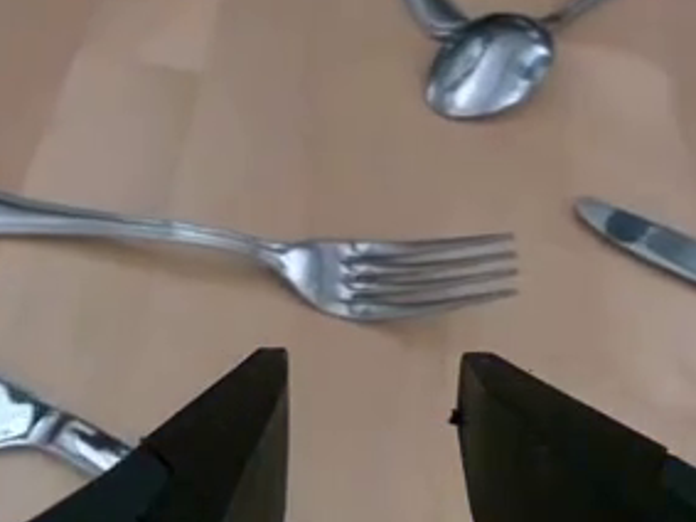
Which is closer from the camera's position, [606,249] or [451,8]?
[606,249]

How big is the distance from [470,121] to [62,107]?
14.9 centimetres

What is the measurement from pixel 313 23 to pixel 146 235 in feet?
0.404

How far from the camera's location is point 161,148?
0.880 ft

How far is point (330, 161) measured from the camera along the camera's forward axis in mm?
279

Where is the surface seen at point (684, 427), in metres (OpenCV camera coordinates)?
(0.100, 0.050, 0.248)

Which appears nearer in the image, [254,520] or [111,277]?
[254,520]

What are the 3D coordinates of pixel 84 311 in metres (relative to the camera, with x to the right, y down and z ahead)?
(-0.078, 0.015, 0.229)

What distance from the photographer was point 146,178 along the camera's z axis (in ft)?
0.854

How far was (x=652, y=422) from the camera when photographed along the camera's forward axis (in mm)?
246

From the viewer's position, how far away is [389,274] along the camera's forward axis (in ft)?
0.839

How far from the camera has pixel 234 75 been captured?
29.3 centimetres

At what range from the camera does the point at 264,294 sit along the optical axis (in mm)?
245

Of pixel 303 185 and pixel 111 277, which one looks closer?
pixel 111 277

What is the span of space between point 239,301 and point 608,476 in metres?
0.178

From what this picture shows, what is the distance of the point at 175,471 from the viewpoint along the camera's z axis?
7.1cm

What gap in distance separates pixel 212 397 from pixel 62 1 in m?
0.257
